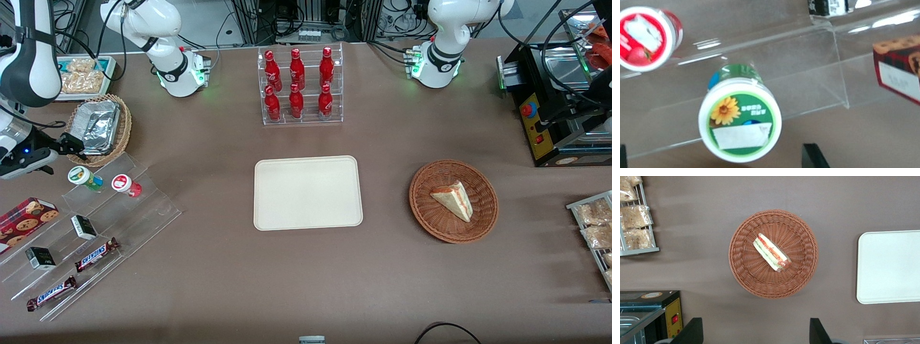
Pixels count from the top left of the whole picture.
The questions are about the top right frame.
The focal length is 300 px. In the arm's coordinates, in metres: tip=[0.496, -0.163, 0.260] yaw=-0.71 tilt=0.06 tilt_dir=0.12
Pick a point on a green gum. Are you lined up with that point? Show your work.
Green gum: at (743, 121)
Where the gripper would land: (717, 122)
Offset right in the picture ≈ 0.016 m
Offset up in the picture ≈ -0.001 m
Picture right, in the arm's axes = (cos(yaw), sin(yaw)) = (cos(-0.71), sin(-0.71)) = (0.758, -0.652)
Picture up, in the arm's axes = (-sin(yaw), cos(yaw)) = (0.652, 0.758)
Move = offset right × picture right + offset up × picture up = 0.016 × (0.758, -0.652) + (-0.001) × (0.652, 0.758) = (0.011, -0.011) m
Target = tip + move = (0.496, -0.163) + (0.011, -0.011) = (0.507, -0.174) m
Length of the move = √(0.011² + (-0.011)²) = 0.016 m
Lined up (within 0.02 m)? 0.016 < 0.02, so yes
